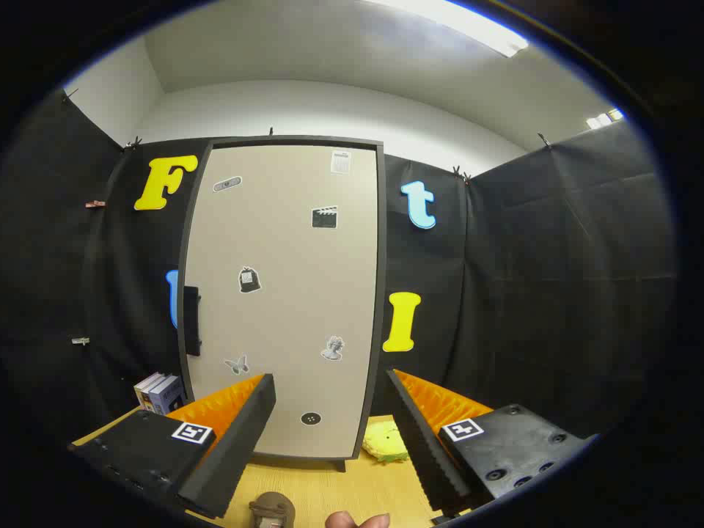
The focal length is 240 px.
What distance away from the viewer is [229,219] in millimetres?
371

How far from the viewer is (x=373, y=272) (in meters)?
0.391

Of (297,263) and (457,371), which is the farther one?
(457,371)

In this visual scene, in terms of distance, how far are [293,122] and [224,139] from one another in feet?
2.645

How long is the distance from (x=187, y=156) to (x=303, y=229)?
0.874 meters

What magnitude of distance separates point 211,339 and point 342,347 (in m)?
0.226

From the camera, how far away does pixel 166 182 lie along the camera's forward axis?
0.727m

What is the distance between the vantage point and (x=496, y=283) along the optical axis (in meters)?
0.837

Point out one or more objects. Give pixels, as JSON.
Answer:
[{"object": "table", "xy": [339, 491]}]

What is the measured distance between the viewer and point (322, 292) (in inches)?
14.90

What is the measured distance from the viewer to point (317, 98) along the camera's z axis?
3.476 feet

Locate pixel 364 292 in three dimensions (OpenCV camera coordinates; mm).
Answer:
(20, 54, 386)

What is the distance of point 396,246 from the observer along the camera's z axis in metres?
0.936

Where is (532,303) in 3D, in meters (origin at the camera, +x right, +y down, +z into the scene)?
(0.635, 0.145, 0.653)

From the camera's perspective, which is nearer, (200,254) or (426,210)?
(200,254)

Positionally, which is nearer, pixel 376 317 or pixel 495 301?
pixel 376 317

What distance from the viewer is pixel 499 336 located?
760 mm

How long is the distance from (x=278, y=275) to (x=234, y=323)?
0.398ft
